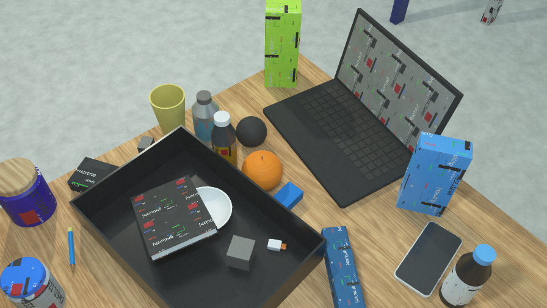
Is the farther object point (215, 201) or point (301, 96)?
point (301, 96)

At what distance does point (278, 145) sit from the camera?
3.485ft

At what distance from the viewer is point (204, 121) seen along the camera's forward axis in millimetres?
997

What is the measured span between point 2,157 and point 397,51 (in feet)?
6.33

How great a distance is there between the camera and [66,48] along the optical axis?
270.0 centimetres

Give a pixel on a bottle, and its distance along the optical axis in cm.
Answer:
(224,137), 92.1 cm

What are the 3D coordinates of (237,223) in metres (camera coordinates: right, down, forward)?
(-0.068, 0.133, 0.934)

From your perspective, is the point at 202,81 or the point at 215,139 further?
the point at 202,81

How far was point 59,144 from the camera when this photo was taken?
2.27 metres

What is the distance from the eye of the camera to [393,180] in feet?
3.28

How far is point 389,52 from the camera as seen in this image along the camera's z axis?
1011 millimetres

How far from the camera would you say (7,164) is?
870 mm

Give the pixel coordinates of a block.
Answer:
[289, 195]

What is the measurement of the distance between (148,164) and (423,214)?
1.811 feet

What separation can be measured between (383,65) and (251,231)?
1.458 feet

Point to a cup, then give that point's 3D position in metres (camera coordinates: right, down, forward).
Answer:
(168, 99), at (-0.226, -0.117, 1.060)

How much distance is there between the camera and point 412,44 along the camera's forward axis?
2.80 metres

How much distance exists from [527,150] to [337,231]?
1799 mm

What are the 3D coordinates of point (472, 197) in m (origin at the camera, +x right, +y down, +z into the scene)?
(0.402, 0.087, 0.990)

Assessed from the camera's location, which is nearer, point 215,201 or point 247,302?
point 247,302
